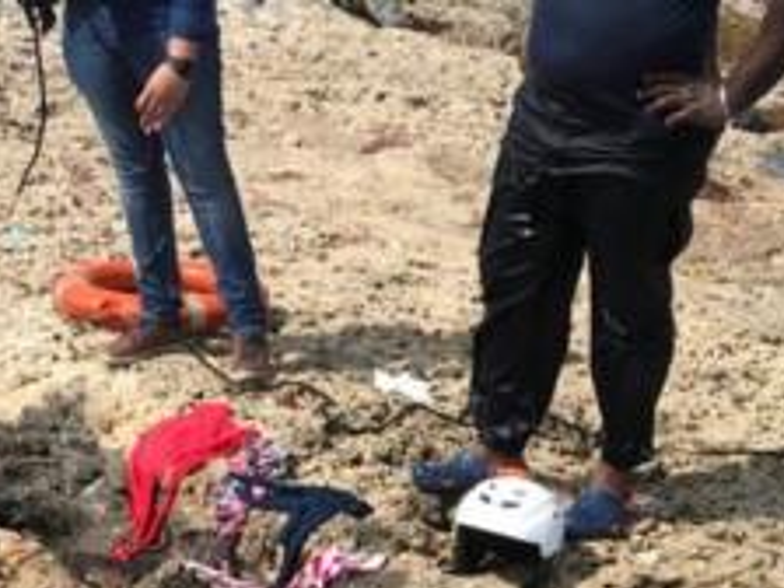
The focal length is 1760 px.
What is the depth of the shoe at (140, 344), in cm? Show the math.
Edges: (106, 356), (184, 330)
Physical size across the view: about 27.5 cm
Size in the image = sqrt((184 - 106)^2 + (356 - 330)^2) = 82 px
Distance = focal length * physical size / size in the image = 1760 * 27.5 / 82 = 590.2 cm
